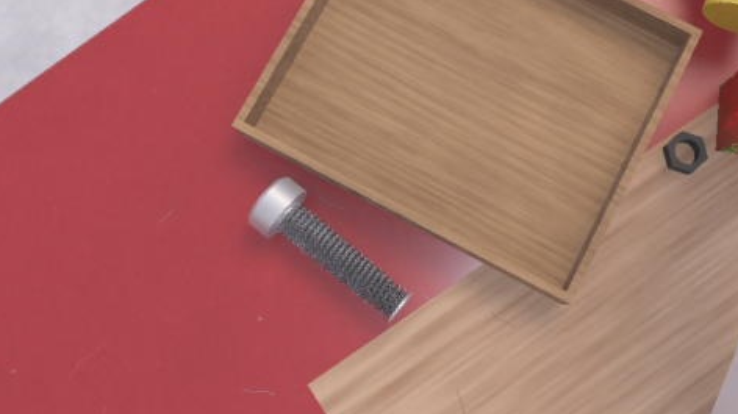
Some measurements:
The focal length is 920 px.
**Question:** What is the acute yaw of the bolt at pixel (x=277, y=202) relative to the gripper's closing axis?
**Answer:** 40°

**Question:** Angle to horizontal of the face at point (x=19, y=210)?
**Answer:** 0°

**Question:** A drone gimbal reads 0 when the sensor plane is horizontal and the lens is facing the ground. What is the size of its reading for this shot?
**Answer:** 7°

